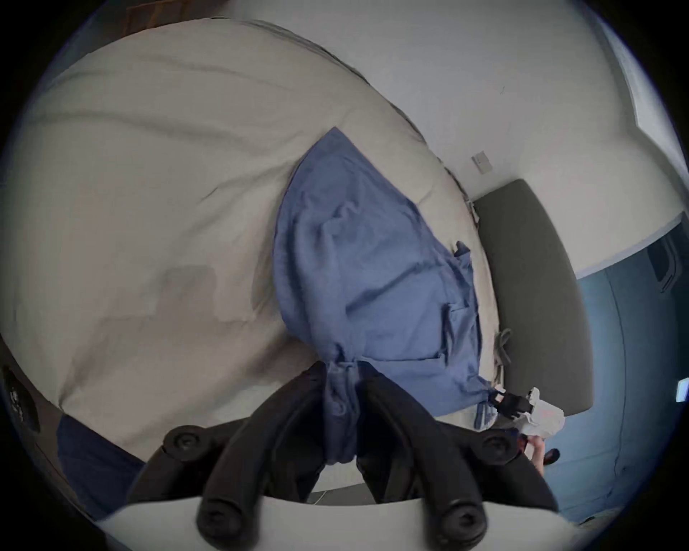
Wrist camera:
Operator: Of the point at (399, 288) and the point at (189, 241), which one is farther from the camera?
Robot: point at (399, 288)
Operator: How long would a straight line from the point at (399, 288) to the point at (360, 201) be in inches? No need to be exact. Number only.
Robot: 6
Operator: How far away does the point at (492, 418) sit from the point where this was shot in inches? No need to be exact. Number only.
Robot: 22
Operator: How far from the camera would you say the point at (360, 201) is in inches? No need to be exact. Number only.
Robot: 12
